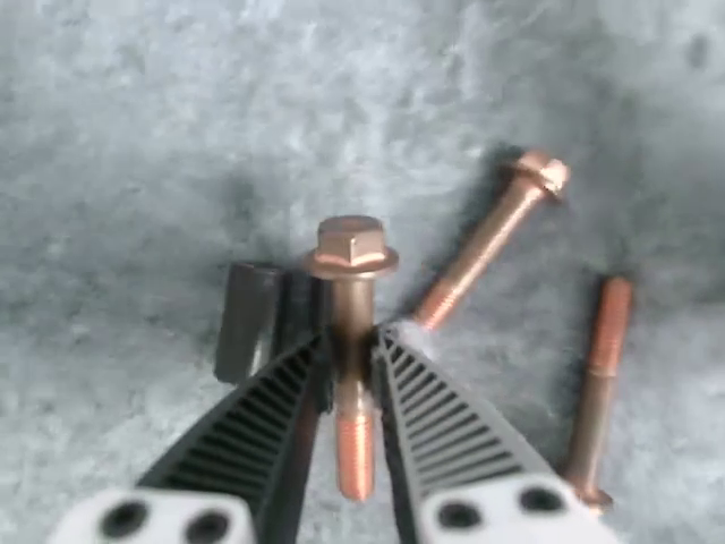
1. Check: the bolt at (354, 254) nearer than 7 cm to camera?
No.
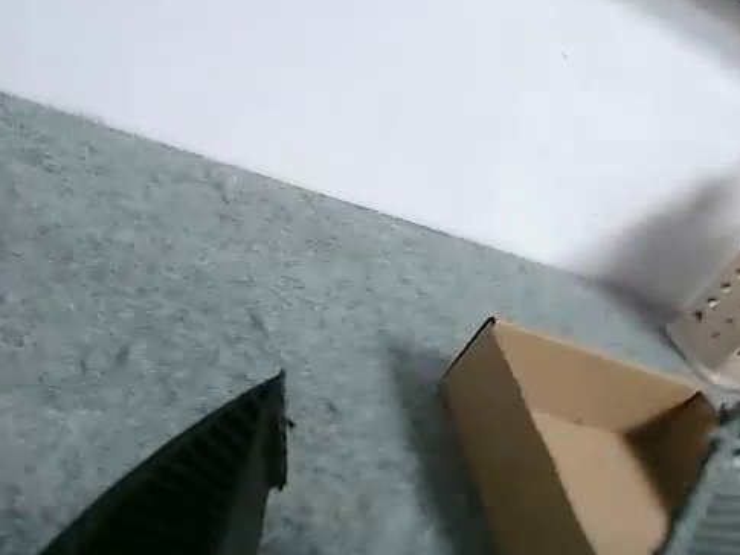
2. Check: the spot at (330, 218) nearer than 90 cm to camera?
Yes.
